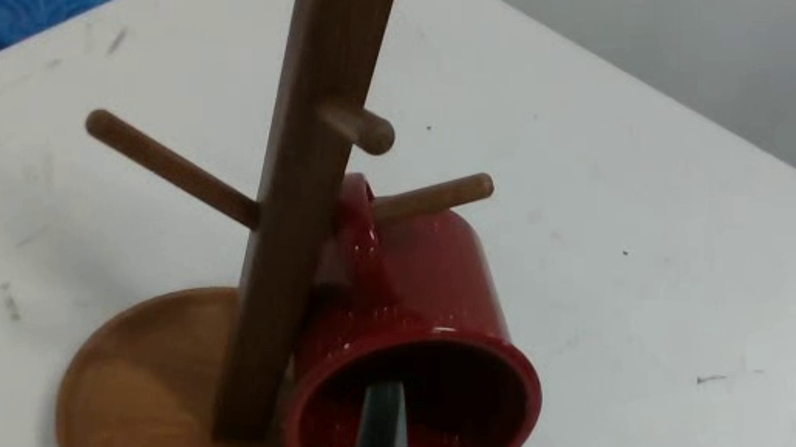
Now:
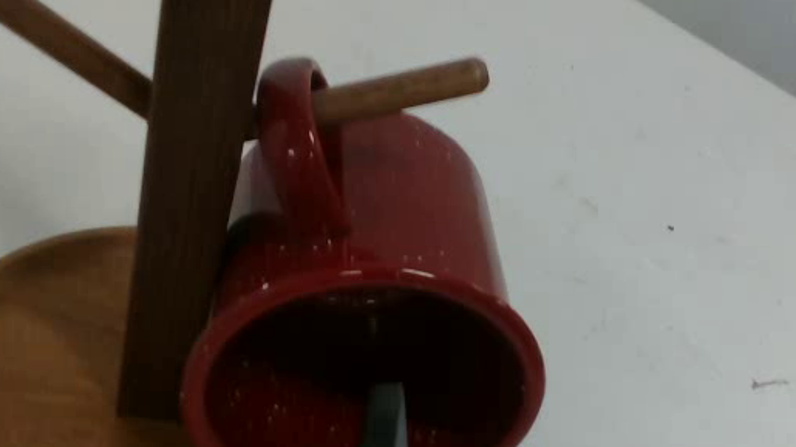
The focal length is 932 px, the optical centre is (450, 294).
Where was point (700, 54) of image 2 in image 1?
[644, 93]
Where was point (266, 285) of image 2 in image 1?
[347, 345]
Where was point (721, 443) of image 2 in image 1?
[675, 431]
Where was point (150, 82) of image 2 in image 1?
[256, 206]
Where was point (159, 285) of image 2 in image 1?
[255, 343]
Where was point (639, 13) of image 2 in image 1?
[589, 59]
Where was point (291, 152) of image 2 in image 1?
[357, 248]
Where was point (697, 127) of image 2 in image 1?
[644, 161]
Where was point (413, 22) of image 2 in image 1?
[399, 84]
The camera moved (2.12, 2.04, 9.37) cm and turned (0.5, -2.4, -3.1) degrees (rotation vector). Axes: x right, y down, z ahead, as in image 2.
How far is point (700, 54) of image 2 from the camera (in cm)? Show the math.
In image 1: (644, 93)
Lens distortion: small
Corrected for the turn = (644, 93) rotated by (-0.5, 2.4, 3.1) degrees = (695, 111)
Shift in y = 111 − 54 = 57 px
Pixels from centre = 111 − 294 = -183 px
Depth = (focal length × move down − pixels from centre × move ahead) ÷ shift = (932 × 2.04 − (-183) × 9.37) ÷ 57 = (1901.28 − (-1714.71)) ÷ 57 = 3615.99 ÷ 57 = 63.4 cm
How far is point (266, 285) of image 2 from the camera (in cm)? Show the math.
In image 1: (347, 345)
Lens distortion: small
Corrected for the turn = (347, 345) rotated by (-0.5, 2.4, 3.1) degrees = (383, 348)
Shift in x = 383 − 266 = 117 px
Pixels from centre = 383 − 450 = -67 px
Depth = (focal length × move right − pixels from centre × move ahead) ÷ shift = (932 × 2.12 − (-67) × 9.37) ÷ 117 = (1975.84 − (-627.79)) ÷ 117 = 2603.63 ÷ 117 = 22.3 cm
